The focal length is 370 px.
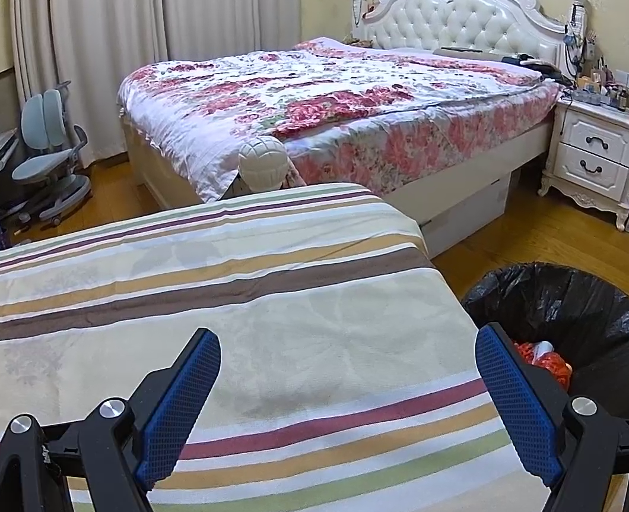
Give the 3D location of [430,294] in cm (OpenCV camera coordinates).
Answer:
(9.5, 3.3, 28.8)

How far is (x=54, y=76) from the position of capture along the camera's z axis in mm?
1889

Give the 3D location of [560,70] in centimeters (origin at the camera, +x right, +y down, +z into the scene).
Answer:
(137.6, -104.4, 151.4)

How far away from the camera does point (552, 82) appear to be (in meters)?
1.377

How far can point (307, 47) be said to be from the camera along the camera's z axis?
7.380 feet

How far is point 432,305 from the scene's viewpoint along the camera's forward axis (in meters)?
0.279

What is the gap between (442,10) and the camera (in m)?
1.943

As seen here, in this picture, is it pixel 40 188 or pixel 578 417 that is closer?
pixel 578 417

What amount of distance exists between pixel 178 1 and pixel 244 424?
118.24 inches

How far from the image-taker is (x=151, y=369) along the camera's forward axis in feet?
0.791

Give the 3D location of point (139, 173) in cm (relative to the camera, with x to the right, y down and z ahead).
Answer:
(-109.9, -49.2, 203.8)

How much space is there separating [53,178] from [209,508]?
256.3 cm

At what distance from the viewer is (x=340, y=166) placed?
777mm

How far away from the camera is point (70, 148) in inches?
74.07

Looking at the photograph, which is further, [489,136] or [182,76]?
[182,76]

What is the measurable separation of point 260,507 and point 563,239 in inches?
65.30

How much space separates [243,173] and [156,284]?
353 mm

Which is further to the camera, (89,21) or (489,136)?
(89,21)

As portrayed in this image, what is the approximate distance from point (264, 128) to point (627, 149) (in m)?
1.630

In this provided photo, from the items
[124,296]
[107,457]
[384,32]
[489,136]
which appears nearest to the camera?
[107,457]

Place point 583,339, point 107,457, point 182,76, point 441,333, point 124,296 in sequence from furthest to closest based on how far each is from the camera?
point 182,76 → point 583,339 → point 124,296 → point 441,333 → point 107,457

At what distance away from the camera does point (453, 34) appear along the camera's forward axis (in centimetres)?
197.5

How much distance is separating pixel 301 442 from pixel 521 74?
1733mm
